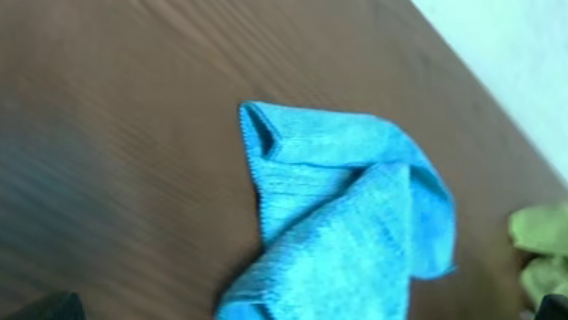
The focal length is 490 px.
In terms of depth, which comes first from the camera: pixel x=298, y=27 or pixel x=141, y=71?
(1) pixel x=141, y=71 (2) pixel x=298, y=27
(1) pixel x=141, y=71
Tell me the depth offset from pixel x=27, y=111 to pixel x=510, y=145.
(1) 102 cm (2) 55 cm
(2) 55 cm
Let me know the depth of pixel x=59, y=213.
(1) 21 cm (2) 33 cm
(1) 21 cm
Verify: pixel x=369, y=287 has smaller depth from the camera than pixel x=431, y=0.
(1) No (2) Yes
(2) Yes
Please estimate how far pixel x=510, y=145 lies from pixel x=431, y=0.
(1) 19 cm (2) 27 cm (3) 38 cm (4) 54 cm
(2) 27 cm
